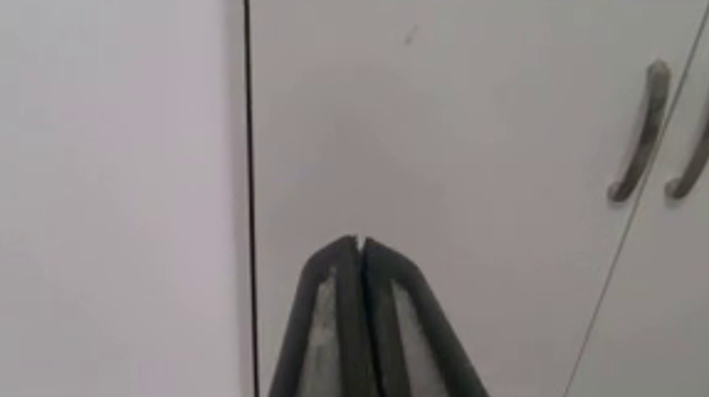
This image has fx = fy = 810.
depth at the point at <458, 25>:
0.426 m.
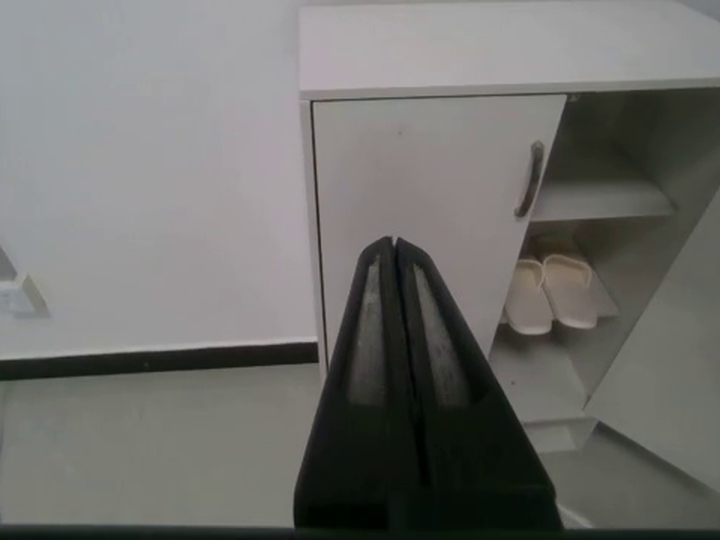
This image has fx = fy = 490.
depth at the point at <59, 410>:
1.030 m.
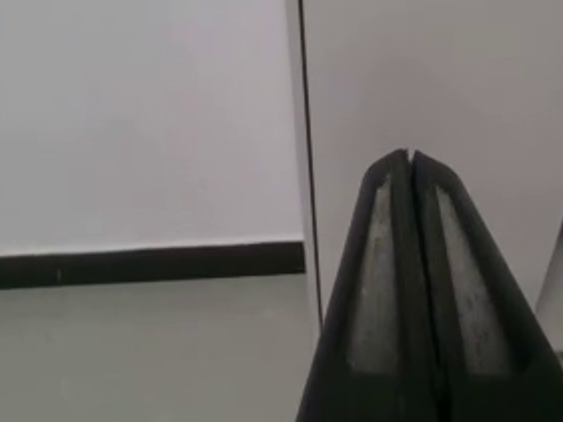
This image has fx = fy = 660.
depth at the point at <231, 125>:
0.865 m.
